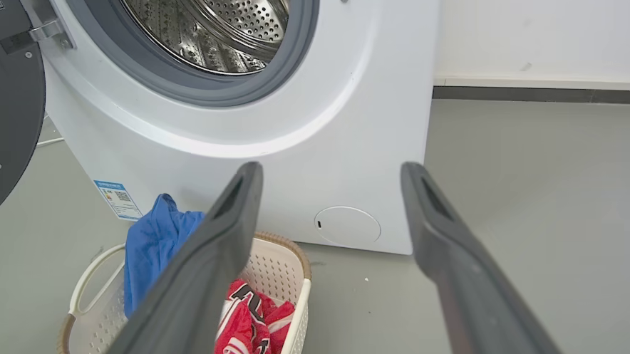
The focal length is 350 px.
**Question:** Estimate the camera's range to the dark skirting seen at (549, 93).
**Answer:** 95.8 centimetres or so.

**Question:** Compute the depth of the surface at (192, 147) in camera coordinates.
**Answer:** 56.2 centimetres from the camera.

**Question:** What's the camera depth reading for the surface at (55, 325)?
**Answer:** The depth is 63.4 centimetres.

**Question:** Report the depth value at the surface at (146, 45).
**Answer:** The surface at (146, 45) sits about 52.9 centimetres away.

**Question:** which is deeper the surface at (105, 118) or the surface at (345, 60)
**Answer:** I'd go with the surface at (105, 118).

